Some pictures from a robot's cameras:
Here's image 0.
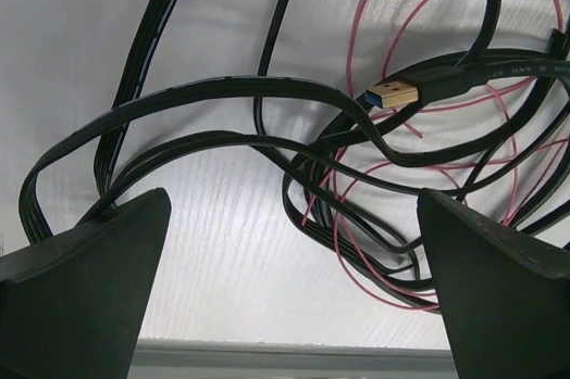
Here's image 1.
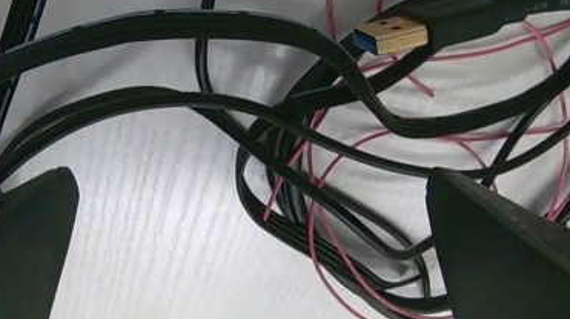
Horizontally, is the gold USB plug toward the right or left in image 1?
Right
